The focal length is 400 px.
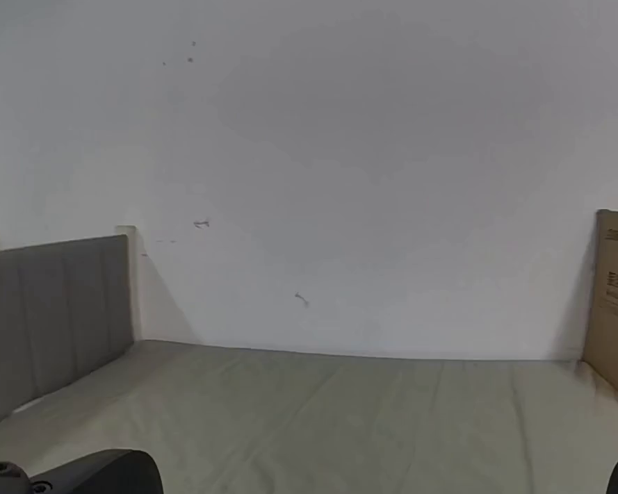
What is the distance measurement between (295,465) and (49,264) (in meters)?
0.76

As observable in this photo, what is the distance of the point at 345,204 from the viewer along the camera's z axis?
1.16 metres

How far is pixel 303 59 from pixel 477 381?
107.4cm

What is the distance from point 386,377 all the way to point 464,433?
1.089 feet

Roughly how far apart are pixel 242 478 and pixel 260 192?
830mm

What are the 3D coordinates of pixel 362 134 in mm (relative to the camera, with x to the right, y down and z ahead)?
(151, -335, 1134)

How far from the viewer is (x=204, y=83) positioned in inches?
47.90

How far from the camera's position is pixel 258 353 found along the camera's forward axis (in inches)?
46.80

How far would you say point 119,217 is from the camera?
4.297ft

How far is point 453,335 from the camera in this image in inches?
44.30

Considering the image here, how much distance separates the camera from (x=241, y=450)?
0.66 meters

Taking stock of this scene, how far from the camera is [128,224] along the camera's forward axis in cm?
130.4

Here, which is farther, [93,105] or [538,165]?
[93,105]

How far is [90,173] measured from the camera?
1.32m

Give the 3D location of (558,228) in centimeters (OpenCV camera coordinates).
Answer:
(75.3, -6.5, 103.5)

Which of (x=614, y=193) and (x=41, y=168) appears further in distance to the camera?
(x=41, y=168)

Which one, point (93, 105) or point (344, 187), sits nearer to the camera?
point (344, 187)

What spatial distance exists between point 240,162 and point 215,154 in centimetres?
9.3

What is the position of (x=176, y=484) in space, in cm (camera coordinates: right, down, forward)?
(-23.1, 37.6, 55.0)

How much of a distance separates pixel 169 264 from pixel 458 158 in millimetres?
977

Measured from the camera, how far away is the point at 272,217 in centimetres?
120.6
